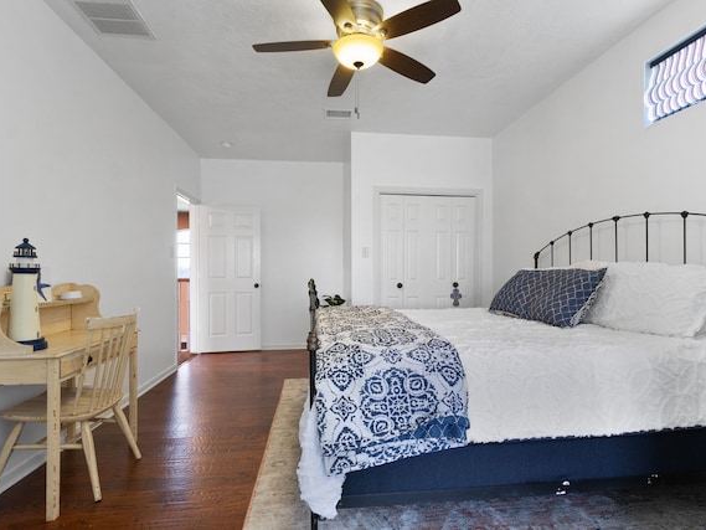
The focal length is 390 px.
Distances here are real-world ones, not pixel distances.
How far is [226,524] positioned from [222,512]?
0.35 feet

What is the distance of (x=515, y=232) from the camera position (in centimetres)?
409

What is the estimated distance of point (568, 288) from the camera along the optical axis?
226 cm

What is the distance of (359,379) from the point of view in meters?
1.47

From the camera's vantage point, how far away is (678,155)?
7.33 feet

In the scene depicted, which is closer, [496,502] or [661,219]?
[496,502]

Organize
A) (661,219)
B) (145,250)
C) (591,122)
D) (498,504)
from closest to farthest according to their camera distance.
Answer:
(498,504), (661,219), (591,122), (145,250)

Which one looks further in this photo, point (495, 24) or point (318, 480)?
point (495, 24)

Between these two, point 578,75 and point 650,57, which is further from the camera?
point 578,75

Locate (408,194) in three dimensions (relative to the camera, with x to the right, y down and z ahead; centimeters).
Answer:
(66, -83, 456)

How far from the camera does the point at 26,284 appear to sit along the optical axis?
1.95 meters

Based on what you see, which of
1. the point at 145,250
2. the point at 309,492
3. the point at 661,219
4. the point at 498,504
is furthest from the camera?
the point at 145,250

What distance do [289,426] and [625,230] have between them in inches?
108

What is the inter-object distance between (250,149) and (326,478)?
453 cm

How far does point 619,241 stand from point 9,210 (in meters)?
3.74

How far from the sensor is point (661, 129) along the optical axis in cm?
234

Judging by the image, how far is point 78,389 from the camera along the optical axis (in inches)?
81.1

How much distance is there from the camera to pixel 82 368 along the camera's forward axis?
79.5 inches

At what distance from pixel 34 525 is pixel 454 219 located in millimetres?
4244

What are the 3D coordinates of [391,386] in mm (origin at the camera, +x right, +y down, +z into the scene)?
(148, 460, 1473)

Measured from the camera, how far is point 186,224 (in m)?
8.05

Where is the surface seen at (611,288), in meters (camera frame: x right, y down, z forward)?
(1.52, 0.14, 2.23)

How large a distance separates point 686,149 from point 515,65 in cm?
135
